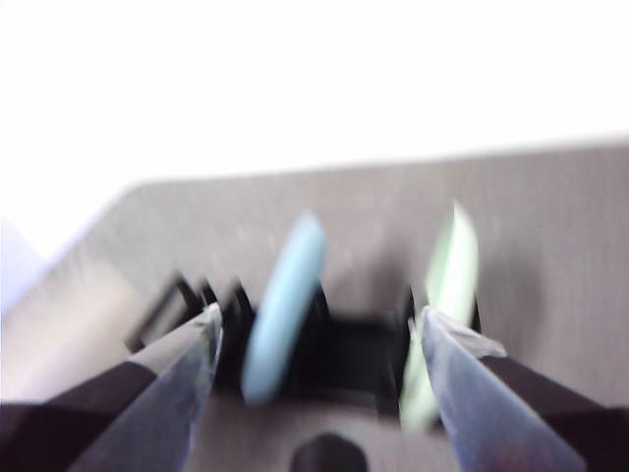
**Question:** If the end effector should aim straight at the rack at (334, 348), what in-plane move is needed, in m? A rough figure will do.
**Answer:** 0.02 m right, 0.25 m down

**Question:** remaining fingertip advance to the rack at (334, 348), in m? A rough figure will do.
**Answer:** 0.33 m

